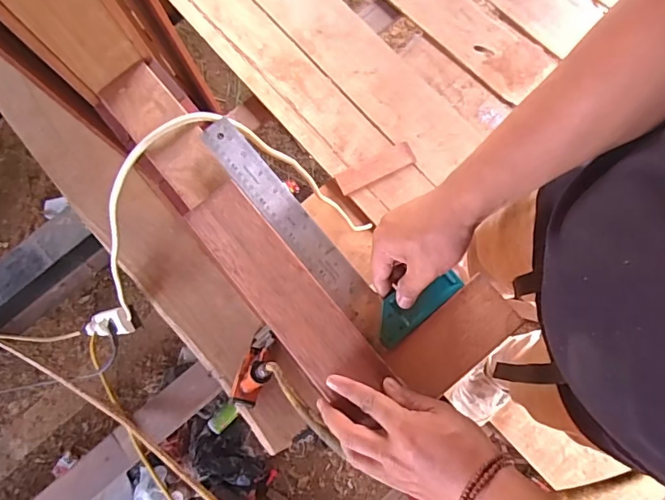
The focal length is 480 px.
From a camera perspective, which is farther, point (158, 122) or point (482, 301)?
point (158, 122)

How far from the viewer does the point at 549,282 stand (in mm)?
343

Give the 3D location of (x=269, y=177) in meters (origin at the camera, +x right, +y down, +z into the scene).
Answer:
(-0.066, -0.076, 0.506)

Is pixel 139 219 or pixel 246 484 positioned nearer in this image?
pixel 139 219

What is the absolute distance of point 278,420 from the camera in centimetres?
108.3

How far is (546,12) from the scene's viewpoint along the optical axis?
134.3cm

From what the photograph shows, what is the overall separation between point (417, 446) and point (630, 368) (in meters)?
0.192

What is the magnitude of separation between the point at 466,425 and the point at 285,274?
216 mm

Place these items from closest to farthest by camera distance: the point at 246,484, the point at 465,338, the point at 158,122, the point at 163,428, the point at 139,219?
1. the point at 465,338
2. the point at 158,122
3. the point at 163,428
4. the point at 139,219
5. the point at 246,484

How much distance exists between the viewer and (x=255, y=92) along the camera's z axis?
1.362 m

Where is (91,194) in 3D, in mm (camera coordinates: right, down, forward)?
(-590, -136, 1174)

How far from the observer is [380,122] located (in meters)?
1.312

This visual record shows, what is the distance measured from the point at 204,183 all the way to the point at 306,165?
0.795 meters

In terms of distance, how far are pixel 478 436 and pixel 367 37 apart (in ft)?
4.132

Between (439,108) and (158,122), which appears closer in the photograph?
(158,122)

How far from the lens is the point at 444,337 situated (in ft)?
1.537

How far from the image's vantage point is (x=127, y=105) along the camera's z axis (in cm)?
54.7

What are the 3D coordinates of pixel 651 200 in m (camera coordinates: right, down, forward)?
(0.173, -0.027, 0.260)

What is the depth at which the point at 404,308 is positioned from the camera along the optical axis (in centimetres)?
47.0

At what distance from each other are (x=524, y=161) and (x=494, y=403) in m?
0.890

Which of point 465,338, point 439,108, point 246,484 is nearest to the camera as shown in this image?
point 465,338

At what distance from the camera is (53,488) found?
1.061 metres

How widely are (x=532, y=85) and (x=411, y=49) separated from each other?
1.146 ft
